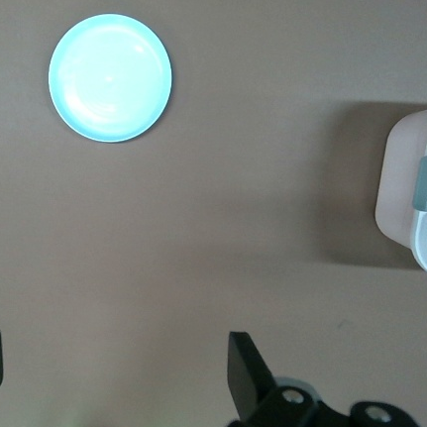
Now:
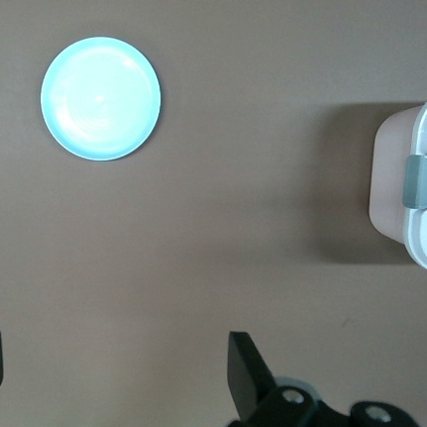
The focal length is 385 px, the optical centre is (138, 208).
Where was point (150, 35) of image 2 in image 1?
[165, 16]
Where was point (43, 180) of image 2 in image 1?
[45, 159]
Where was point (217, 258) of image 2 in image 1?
[217, 249]
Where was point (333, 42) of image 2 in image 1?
[353, 36]
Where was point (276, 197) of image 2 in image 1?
[282, 192]
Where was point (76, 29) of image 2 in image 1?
[90, 4]
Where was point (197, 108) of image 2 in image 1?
[208, 95]
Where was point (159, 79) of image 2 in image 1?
[170, 62]
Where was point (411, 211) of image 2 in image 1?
[420, 214]
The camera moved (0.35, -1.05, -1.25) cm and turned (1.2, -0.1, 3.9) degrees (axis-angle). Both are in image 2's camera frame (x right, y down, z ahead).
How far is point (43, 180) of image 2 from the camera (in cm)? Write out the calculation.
In image 1: (45, 159)
Lens distortion: small
With the camera's turn undone = (45, 159) rotated by (-1.2, 0.1, -3.9) degrees = (43, 174)
Parallax in y = 174 − 180 = -6 px, too small to triangulate
Estimated depth ≈ 62.7 cm
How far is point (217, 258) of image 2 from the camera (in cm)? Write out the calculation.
In image 1: (217, 249)
Lens distortion: small
With the camera's turn undone = (217, 249) rotated by (-1.2, 0.1, -3.9) degrees = (221, 252)
Parallax in y = 252 − 258 = -6 px, too small to triangulate
Estimated depth ≈ 63.7 cm
